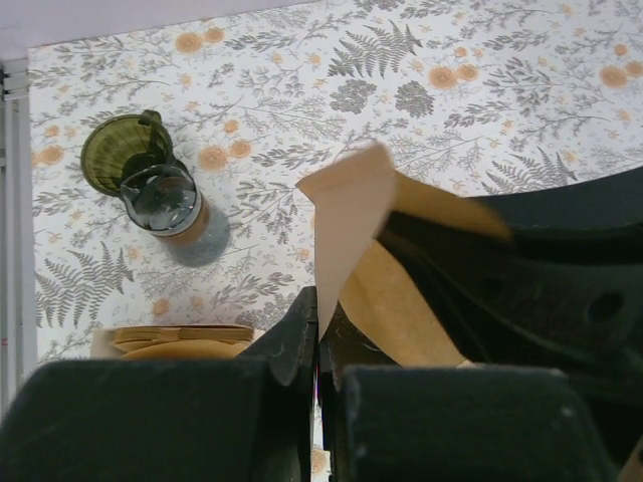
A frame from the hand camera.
further back: pixel (194, 184) or pixel (106, 317): pixel (106, 317)
closest between pixel (424, 217) and pixel (553, 328): pixel (553, 328)
pixel (541, 335) depth (from camera): 3.3 in
camera-to-pixel (602, 24) distance: 24.3 in
pixel (611, 114) depth: 22.5 in
Distance (pixel (602, 24), pixel (194, 184)): 26.8 in
pixel (106, 317) to pixel (541, 335) dist: 20.0 in
